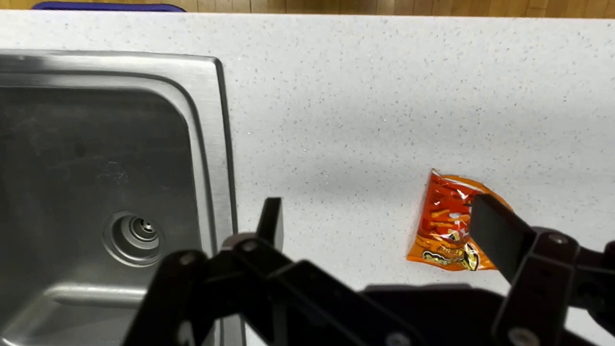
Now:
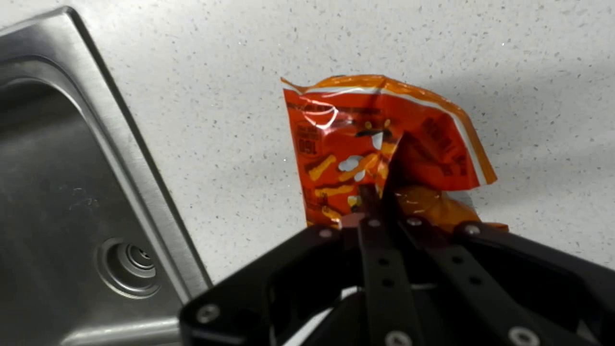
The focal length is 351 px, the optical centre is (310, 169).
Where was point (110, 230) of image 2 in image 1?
[129, 204]
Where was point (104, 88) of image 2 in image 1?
[219, 121]
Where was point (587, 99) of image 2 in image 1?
[535, 225]
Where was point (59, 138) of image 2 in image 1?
[114, 116]
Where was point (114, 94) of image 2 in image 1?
[224, 127]
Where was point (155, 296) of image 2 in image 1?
[150, 268]
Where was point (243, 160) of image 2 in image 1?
[304, 200]
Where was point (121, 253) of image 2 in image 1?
[124, 224]
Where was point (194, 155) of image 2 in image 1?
[269, 186]
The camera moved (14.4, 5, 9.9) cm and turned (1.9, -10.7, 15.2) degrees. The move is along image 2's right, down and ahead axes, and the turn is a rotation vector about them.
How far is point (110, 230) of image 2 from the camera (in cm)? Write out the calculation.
Same point in image 1: (129, 204)
Lens distortion: small
Corrected for the turn = (129, 204) rotated by (-1.9, 10.7, -15.2) degrees = (220, 248)
Parallax in x = 220 − 110 = 110 px
Pixels from centre = 220 − 310 = -90 px
Depth = (focal length × move right − pixels from centre × move ahead) / parallax = (351 × 14.4 − (-90) × 9.9) / 110 = (5054.4 − (-891)) / 110 = 5945.4 / 110 = 54.0 cm
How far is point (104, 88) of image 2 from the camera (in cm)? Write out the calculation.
Same point in image 1: (219, 121)
Lens distortion: small
Corrected for the turn = (219, 121) rotated by (-1.9, 10.7, -15.2) degrees = (278, 150)
Parallax in x = 278 − 104 = 174 px
Pixels from centre = 278 − 310 = -32 px
Depth = (focal length × move right − pixels from centre × move ahead) / parallax = (351 × 14.4 − (-32) × 9.9) / 174 = (5054.4 − (-316.8)) / 174 = 5371.2 / 174 = 30.9 cm
